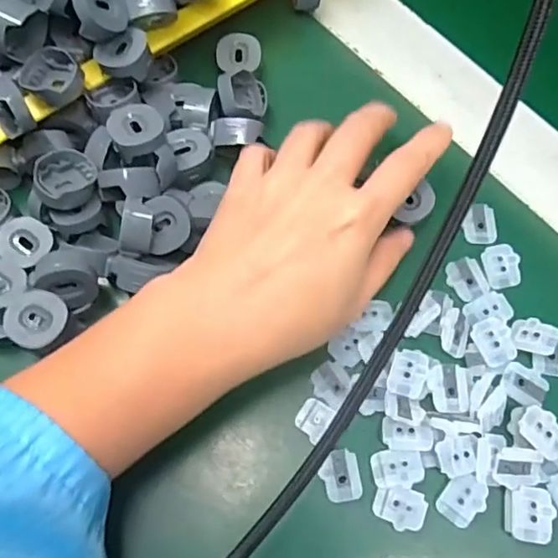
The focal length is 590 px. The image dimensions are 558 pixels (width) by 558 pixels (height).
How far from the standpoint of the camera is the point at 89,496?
0.678 ft

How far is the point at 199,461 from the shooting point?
26.4 centimetres

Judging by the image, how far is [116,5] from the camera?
10.93 inches

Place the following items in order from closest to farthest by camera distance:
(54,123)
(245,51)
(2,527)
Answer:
(2,527) → (54,123) → (245,51)

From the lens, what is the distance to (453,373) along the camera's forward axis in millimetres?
264

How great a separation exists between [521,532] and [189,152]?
230mm

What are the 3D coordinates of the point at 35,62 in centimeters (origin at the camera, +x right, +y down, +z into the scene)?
(-11.8, -10.5, 28.4)

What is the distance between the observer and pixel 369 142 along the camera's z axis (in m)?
0.27

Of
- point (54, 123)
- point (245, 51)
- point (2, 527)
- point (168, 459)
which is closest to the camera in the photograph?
point (2, 527)

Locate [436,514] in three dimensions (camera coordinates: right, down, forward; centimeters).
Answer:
(6.8, 10.1, 25.1)

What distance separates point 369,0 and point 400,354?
0.23m

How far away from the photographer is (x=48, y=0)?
0.26m

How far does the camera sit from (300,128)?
0.914 feet

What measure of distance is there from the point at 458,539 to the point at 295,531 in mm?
69

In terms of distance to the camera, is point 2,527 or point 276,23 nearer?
point 2,527

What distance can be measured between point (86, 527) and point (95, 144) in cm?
17.7

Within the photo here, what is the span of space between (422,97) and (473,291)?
0.12 m

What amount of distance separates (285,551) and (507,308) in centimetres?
15.2

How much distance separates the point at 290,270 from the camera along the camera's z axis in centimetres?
23.1

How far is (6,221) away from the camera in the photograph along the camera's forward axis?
0.29 metres

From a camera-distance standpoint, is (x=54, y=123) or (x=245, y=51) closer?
(x=54, y=123)

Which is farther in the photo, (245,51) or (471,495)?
(245,51)

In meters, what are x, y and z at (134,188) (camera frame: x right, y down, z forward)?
(-0.066, -0.041, 0.266)
